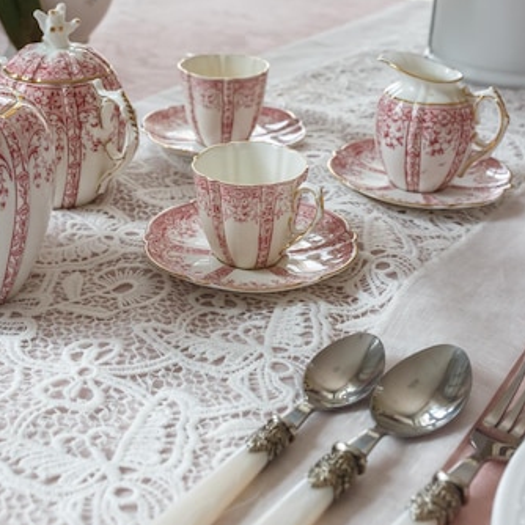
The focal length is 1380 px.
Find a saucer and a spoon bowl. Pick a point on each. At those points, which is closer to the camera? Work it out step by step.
Saucer: pixel (211, 272), depth ~ 84.8 cm
Spoon bowl: pixel (422, 392), depth ~ 73.5 cm
Compare the depths: 73.5 < 84.8
Closer to the camera: spoon bowl
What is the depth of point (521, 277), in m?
0.88
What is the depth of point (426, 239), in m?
0.93
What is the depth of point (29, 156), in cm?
78.6
